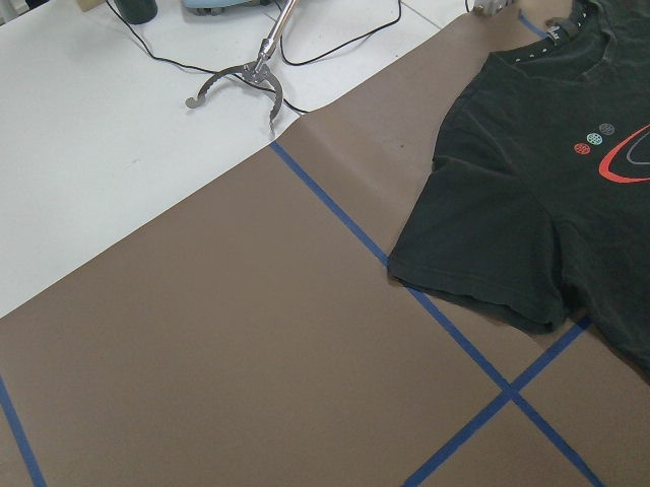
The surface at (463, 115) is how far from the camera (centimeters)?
59.2 cm
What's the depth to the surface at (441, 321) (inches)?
19.1 in
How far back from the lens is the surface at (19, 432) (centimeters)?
46.8 cm
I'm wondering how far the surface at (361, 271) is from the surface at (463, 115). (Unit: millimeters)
246 mm
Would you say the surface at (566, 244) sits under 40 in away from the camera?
yes
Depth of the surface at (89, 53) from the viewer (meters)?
0.874 m
